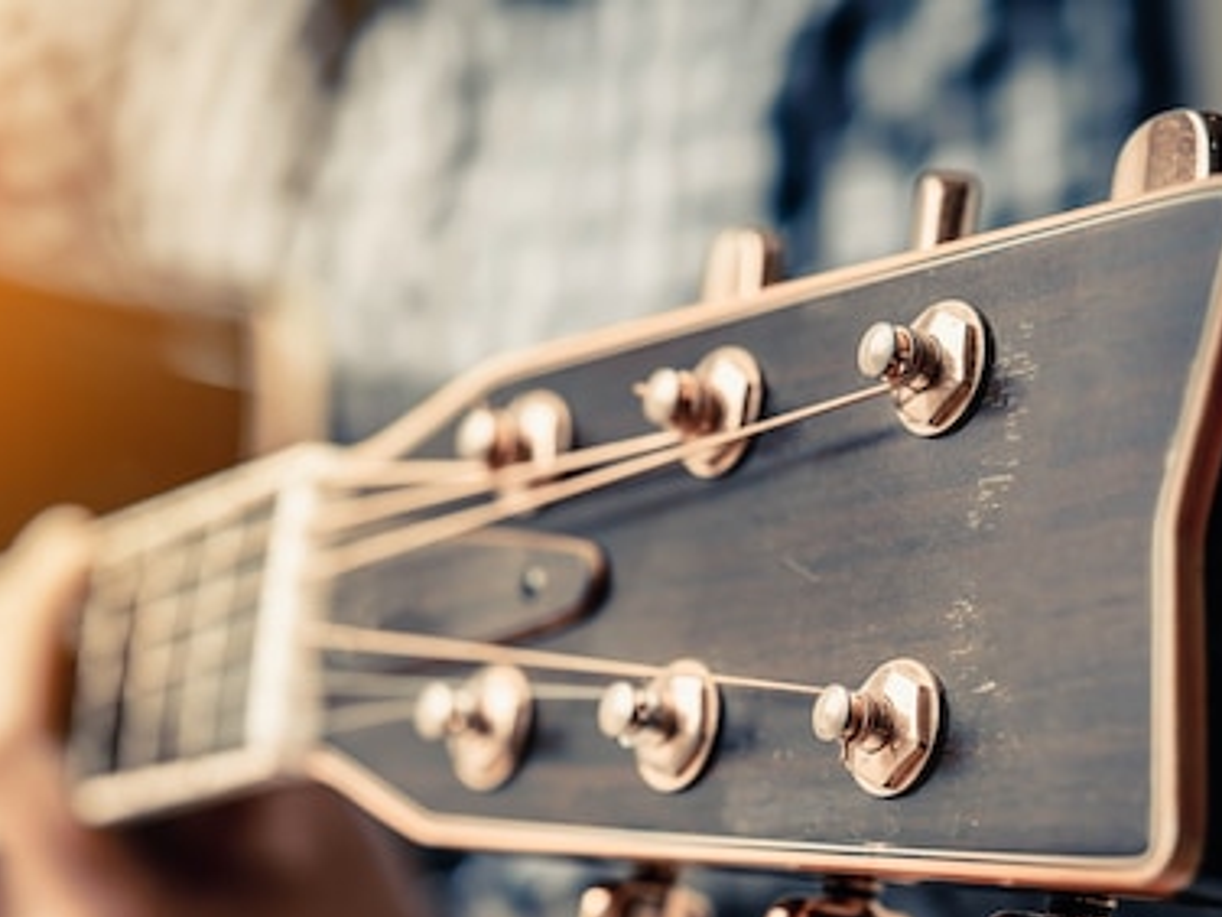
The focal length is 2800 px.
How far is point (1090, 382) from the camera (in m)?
0.286
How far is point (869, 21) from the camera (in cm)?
46.6
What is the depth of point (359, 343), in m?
0.557
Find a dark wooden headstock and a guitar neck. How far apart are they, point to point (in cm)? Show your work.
Dark wooden headstock: at (849, 573), depth ≈ 31.0 cm
Guitar neck: at (193, 645), depth ≈ 42.6 cm
Offset in the image plane ≈ 8.3 cm
Depth offset = 42.6 − 31.0 = 11.6 cm
Straight-line distance = √(offset in the image plane² + depth offset²) = √(8.3² + 11.6²) = 14.3 cm
